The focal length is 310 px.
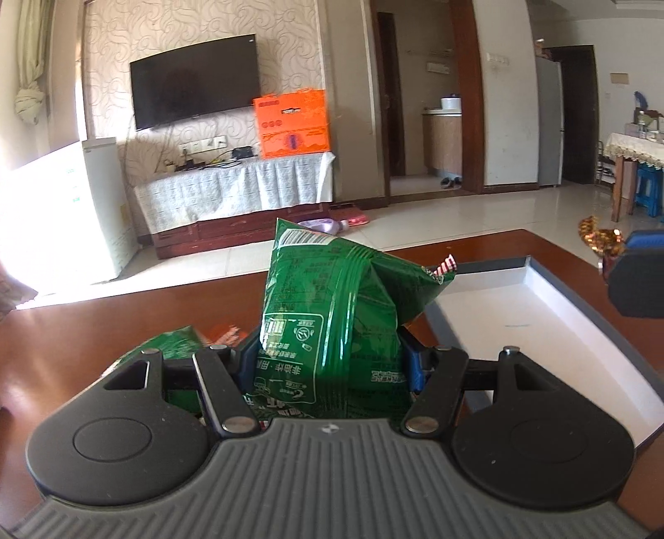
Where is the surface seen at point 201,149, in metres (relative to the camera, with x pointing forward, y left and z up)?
(2.028, 0.951, 0.800)

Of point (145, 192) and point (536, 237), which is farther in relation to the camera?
point (145, 192)

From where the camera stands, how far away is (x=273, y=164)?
5.769ft

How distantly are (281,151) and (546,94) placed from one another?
3.014 meters

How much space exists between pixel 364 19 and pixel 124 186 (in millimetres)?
2241

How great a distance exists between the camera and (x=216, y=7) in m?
1.608

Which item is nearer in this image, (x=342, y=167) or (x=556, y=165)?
(x=342, y=167)

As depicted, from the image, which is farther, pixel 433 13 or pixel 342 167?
pixel 433 13

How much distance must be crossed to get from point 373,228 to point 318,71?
1237mm

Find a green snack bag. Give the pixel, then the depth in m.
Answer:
(332, 324), 0.109 m

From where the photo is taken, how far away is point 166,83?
66.75 inches

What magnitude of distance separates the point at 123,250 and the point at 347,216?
1580mm

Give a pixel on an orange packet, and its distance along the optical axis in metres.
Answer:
(224, 332), 0.330 metres

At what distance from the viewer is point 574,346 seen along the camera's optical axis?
254mm

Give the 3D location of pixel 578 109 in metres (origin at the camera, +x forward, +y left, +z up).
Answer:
(2.974, -3.539, 2.140)

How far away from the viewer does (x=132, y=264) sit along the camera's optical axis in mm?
1833

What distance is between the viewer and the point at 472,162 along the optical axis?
2.652m

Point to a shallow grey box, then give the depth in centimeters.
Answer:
[490, 265], 38.3 centimeters

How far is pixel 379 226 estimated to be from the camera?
204.4cm

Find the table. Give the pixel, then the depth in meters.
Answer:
(104, 324), 0.385 meters

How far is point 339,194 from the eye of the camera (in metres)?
2.369
